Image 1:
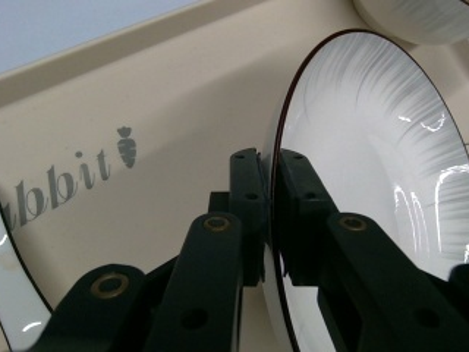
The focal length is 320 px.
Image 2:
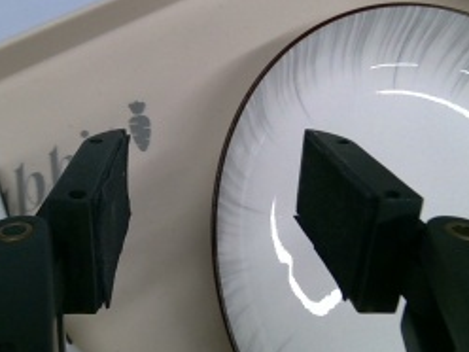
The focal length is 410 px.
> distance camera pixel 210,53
6.8in.
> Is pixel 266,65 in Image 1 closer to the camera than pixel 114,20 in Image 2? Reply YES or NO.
NO.
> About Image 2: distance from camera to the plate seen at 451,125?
8.0in.
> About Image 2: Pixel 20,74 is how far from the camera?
5.8in.
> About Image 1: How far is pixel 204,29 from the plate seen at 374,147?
4.8in.
